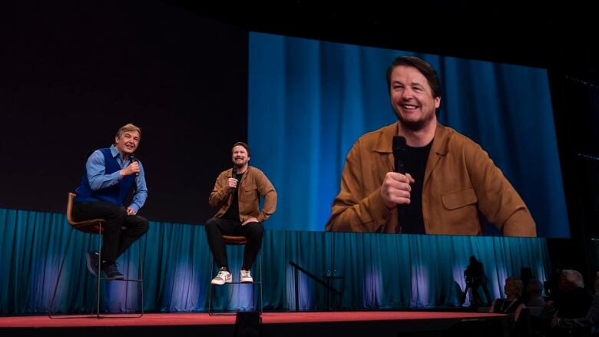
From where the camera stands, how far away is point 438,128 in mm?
6652

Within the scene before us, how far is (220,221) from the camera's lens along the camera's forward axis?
162 inches

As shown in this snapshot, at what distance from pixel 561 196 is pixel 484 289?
1.67m

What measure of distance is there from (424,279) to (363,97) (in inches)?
125

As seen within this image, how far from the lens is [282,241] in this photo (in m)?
7.32

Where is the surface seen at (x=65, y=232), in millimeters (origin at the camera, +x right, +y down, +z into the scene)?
(-2591, 706, 5664)

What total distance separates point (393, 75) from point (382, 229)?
6.83 feet

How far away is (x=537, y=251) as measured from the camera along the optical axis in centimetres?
862

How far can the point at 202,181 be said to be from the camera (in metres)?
6.01

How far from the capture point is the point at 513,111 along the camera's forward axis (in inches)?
281

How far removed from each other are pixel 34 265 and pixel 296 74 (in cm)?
376

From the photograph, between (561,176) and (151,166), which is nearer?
(151,166)

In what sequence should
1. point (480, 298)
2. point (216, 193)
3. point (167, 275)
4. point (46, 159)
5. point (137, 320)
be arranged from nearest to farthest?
point (137, 320) → point (216, 193) → point (46, 159) → point (167, 275) → point (480, 298)

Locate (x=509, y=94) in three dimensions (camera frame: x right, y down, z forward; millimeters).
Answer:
(2971, -1054, 7230)

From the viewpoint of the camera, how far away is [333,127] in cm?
659

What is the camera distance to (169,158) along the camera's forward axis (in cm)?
582

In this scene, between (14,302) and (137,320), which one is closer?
(137,320)

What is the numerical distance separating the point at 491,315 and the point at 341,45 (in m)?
4.17

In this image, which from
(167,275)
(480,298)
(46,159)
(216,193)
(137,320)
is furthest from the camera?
(480,298)

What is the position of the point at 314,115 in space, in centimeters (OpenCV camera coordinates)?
(19, -68, 657)

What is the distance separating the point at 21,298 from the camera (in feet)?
17.1

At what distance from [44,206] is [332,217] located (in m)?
3.17

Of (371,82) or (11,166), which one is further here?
(371,82)
